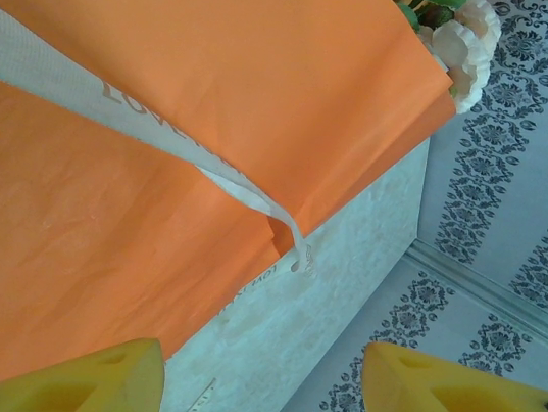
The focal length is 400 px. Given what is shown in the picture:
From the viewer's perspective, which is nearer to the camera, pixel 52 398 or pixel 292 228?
pixel 52 398

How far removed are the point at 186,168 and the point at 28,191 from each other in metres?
0.060

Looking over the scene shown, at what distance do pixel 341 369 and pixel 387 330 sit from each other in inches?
4.22

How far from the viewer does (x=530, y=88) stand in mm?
397

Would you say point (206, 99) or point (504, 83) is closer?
point (206, 99)

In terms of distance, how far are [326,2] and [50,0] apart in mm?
105

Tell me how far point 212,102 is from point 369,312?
651mm

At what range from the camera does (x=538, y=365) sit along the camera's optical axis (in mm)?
642

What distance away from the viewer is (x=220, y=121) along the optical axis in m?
0.174

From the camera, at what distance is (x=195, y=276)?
0.214m

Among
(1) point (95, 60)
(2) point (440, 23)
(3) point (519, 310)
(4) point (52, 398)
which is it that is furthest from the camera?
(3) point (519, 310)

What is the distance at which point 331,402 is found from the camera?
0.673 metres

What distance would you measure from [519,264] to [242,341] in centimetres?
45.8

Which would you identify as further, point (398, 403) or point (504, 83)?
point (504, 83)

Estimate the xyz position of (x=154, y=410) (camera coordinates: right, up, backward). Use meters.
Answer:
(-0.027, -0.046, -0.087)

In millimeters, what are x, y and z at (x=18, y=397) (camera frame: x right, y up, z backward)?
(-42, -31, -63)

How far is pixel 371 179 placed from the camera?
285 millimetres

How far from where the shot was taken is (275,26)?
16.4cm

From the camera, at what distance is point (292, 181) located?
0.746 feet

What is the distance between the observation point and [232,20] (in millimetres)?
153

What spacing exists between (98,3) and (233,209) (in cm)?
10.7

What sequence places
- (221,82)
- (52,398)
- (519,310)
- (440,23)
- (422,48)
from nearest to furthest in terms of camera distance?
(52,398), (221,82), (422,48), (440,23), (519,310)

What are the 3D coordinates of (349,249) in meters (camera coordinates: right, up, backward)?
(0.094, -0.055, -0.505)
